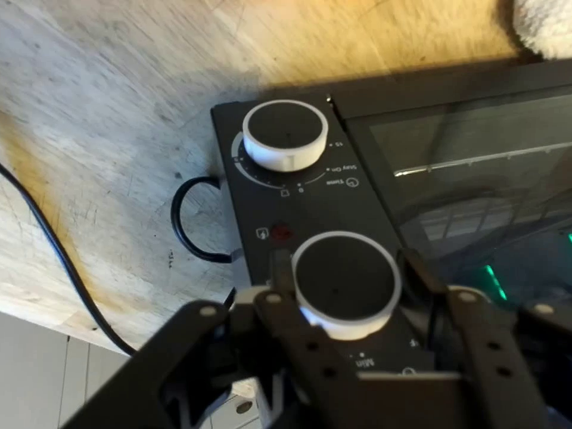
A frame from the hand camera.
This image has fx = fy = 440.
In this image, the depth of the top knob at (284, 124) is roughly 23 centimetres.
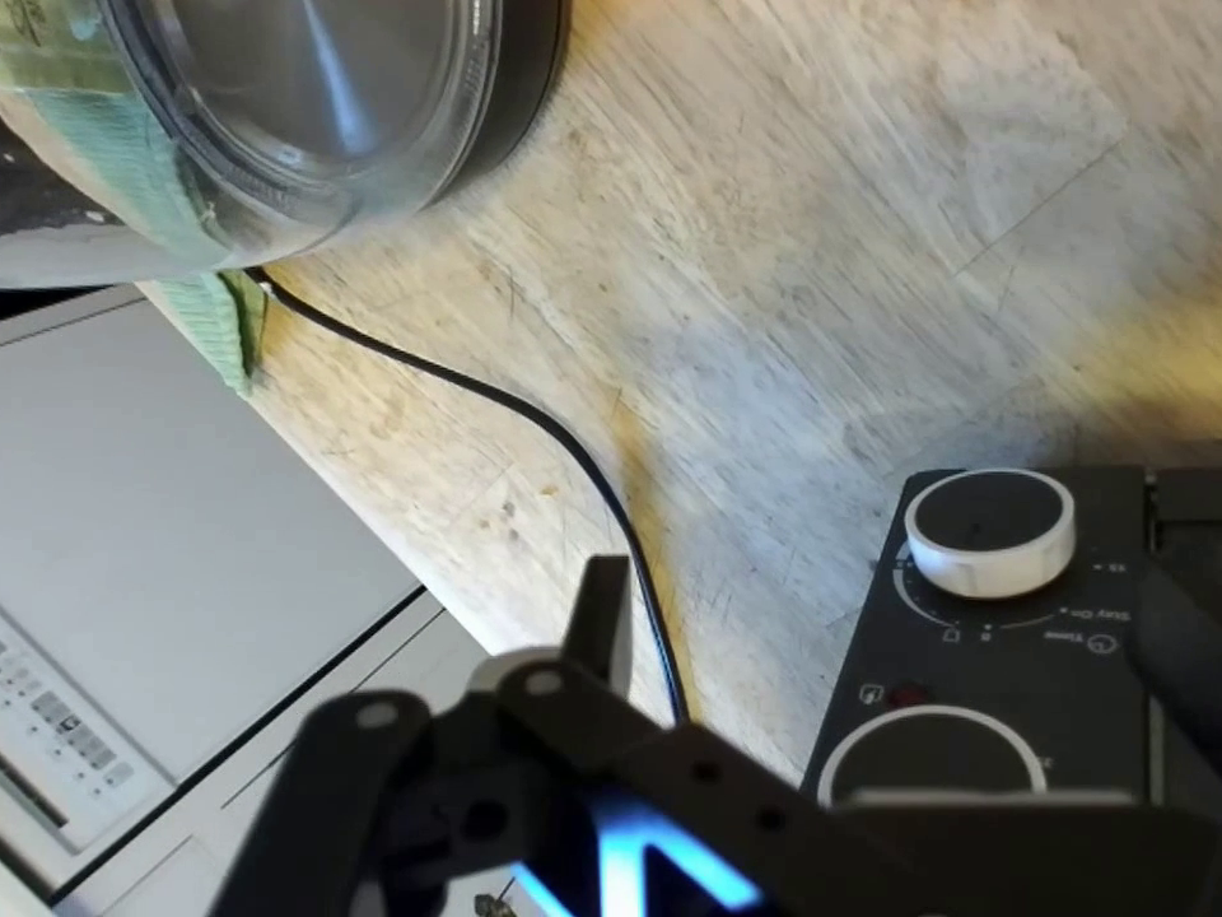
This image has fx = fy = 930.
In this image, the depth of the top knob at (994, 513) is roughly 24 centimetres.
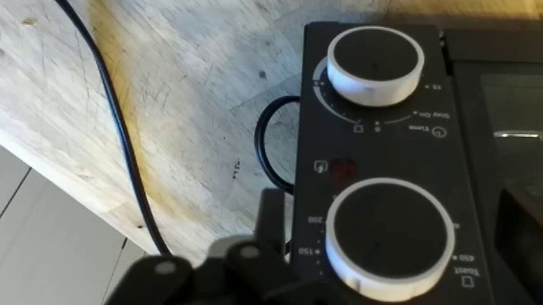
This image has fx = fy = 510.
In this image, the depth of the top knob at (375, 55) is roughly 22 centimetres.
